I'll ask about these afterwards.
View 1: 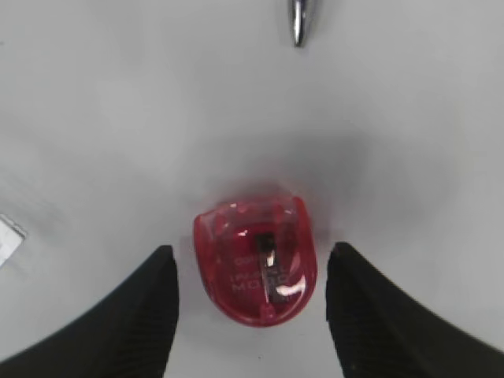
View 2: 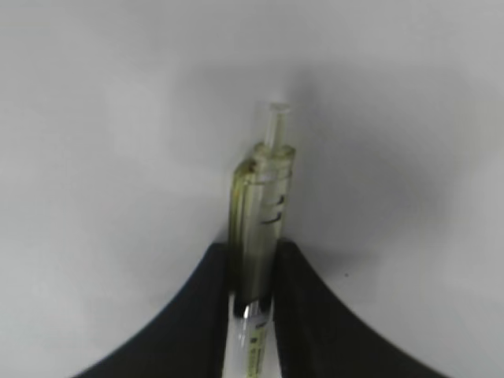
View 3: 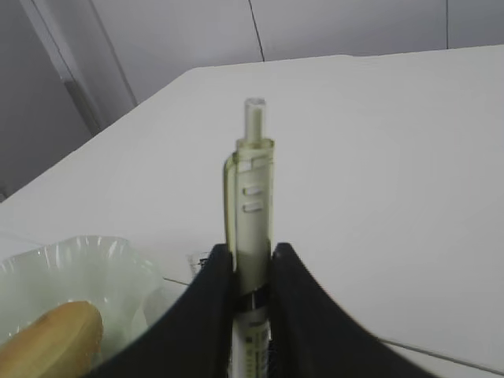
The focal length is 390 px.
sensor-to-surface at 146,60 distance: 105.8 cm.
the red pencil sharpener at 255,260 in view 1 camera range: 11.9 cm.
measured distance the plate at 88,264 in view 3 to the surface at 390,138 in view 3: 37.6 cm.
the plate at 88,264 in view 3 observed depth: 37.1 cm.
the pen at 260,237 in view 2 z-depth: 10.3 cm.
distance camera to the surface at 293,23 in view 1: 11.1 cm.
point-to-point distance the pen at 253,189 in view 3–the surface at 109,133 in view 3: 72.9 cm.
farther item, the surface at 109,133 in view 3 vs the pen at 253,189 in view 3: The surface at 109,133 in view 3.
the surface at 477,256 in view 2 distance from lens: 11.7 cm.
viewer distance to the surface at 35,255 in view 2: 12.2 cm.
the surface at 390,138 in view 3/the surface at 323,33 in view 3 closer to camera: The surface at 390,138 in view 3.
